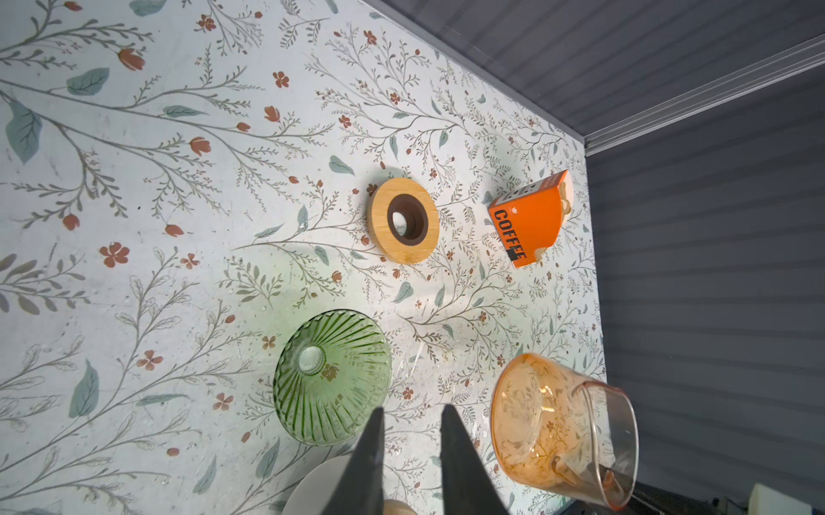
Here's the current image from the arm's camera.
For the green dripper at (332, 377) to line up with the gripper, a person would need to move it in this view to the right.
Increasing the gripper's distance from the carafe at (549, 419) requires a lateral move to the left.
